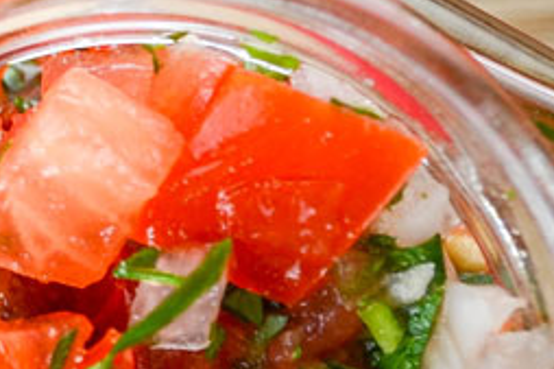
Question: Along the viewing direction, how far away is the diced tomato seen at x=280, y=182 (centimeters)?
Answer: 13 centimeters

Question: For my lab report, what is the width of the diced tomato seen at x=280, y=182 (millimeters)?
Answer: 13 millimeters

